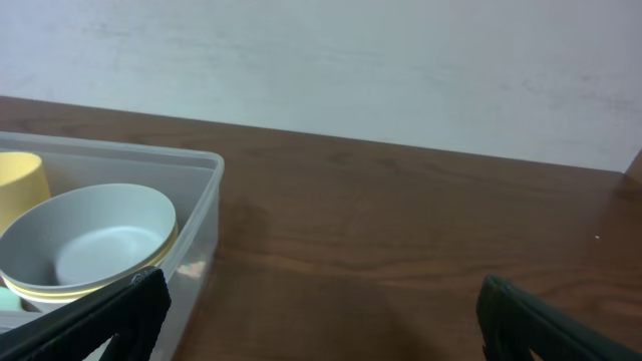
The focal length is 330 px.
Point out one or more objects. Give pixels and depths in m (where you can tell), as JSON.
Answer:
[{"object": "pale wall", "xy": [351, 60], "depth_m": 0.539}, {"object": "yellow bowl", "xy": [101, 284]}]

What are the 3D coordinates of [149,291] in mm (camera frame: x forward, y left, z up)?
(89, 46, -31)

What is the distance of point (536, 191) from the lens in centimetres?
51.4

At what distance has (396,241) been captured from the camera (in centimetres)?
37.8

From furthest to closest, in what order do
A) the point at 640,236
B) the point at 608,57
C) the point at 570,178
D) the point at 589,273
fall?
the point at 570,178 → the point at 608,57 → the point at 640,236 → the point at 589,273

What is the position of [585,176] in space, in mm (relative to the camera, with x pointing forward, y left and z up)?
(576, -478, 4)

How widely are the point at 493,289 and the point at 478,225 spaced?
0.374 metres

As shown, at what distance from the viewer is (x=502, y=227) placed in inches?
16.62

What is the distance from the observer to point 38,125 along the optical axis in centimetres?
53.9

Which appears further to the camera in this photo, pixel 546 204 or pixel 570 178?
pixel 570 178

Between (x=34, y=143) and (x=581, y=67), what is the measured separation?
0.736 m

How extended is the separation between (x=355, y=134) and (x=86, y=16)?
0.493 m

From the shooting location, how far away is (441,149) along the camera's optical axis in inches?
24.07

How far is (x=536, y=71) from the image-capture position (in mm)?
527

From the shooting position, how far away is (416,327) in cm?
28.1

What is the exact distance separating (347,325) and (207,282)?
13.4 centimetres

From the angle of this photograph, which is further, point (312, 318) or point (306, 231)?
point (306, 231)

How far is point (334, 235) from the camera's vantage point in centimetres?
37.6
